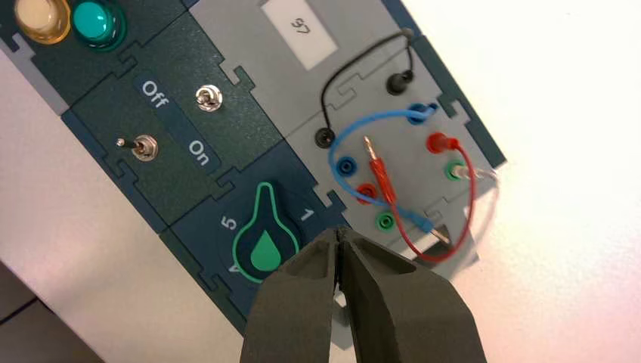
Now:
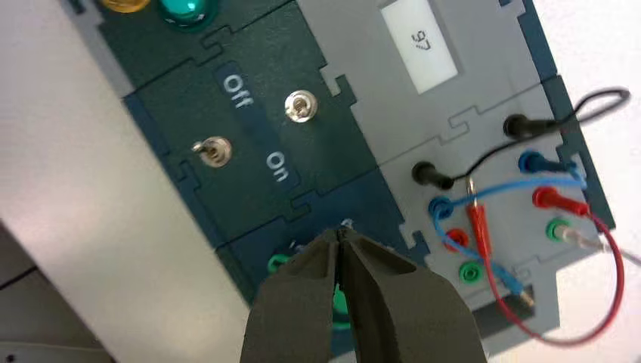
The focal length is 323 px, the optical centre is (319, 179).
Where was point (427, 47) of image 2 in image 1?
[307, 30]
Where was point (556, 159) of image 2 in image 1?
[439, 108]
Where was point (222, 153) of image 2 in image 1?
[150, 148]
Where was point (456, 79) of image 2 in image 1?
[337, 53]
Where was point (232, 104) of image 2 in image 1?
[152, 106]
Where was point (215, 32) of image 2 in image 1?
[128, 48]
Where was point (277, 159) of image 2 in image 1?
[198, 146]
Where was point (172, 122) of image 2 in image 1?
[105, 129]
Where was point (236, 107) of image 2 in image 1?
[156, 107]
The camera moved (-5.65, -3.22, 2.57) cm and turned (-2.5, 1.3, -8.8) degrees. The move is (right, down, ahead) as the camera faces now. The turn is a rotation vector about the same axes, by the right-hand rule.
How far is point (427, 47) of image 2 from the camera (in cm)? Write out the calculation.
In image 1: (307, 30)
Lens distortion: small
With the camera's turn undone = (307, 30) rotated by (2.5, -1.3, 8.8) degrees = (324, 12)
Parallax in x = 324 - 427 = -103 px
Pixels from centre = 324 - 319 = 5 px
Depth = (focal length * move right - pixels from centre * move ahead) / parallax = (323 * (-5.65) - 5 * 2.57) / (-103) = (-1824.95 - 12.85) / (-103) = -1837.8 / (-103) = 17.8 cm
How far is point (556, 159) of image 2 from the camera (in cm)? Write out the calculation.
In image 1: (439, 108)
Lens distortion: small
With the camera's turn undone = (439, 108) rotated by (2.5, -1.3, 8.8) degrees = (442, 113)
Parallax in x = 442 - 556 = -114 px
Pixels from centre = 442 - 319 = 123 px
Depth = (focal length * move right - pixels from centre * move ahead) / parallax = (323 * (-5.65) - 123 * 2.57) / (-114) = (-1824.95 - 316.11) / (-114) = -2141.06 / (-114) = 18.8 cm
